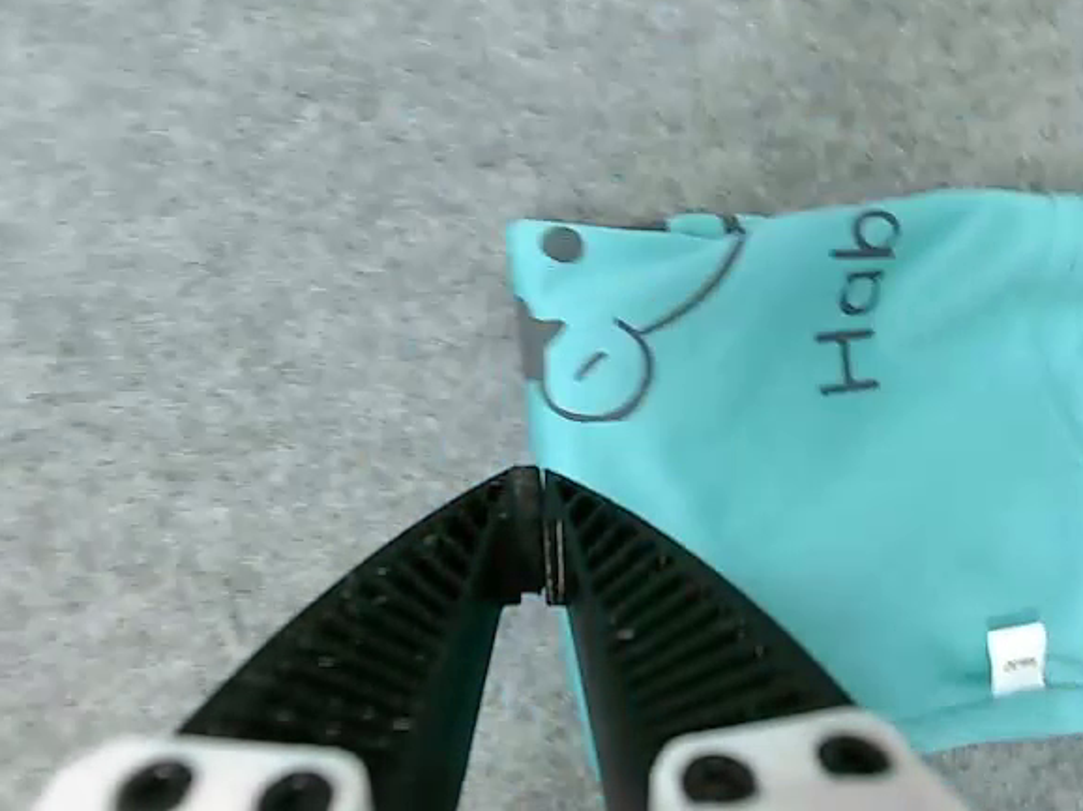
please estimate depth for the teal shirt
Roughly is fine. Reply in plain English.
21 cm.
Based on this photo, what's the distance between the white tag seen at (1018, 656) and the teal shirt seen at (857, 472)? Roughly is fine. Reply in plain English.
Around 6 cm, point to point.
